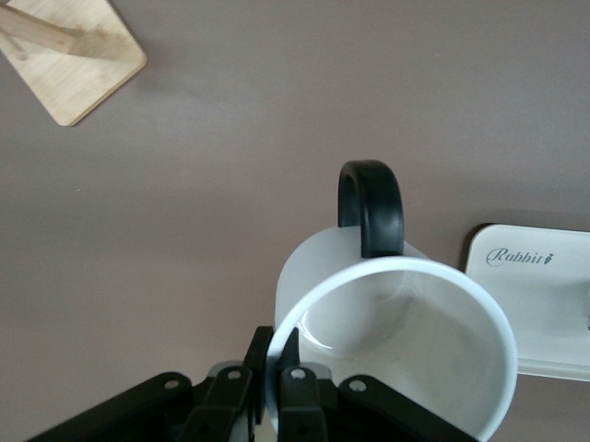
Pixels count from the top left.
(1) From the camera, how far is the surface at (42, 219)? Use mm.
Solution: 544mm
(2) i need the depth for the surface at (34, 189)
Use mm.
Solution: 534mm
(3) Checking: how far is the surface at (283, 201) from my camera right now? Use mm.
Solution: 505mm
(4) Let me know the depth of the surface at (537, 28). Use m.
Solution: 0.430m
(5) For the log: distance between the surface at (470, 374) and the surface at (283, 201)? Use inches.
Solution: 14.8in
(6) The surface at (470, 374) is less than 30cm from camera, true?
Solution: Yes
